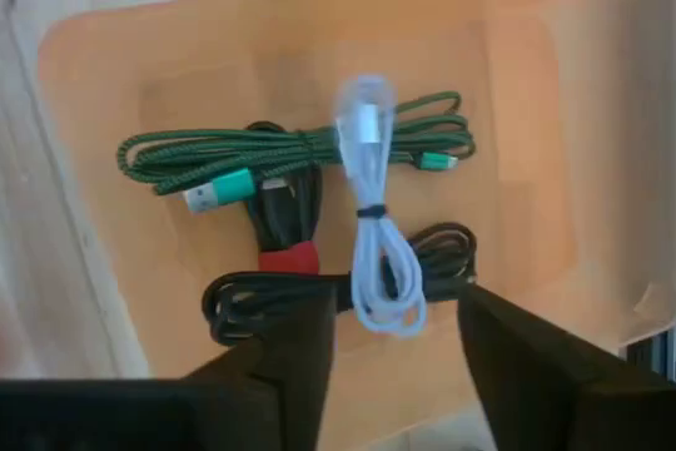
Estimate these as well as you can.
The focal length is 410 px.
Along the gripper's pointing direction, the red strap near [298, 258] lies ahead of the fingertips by 86mm.
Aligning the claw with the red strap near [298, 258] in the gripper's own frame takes 41mm to the left and 28mm down.
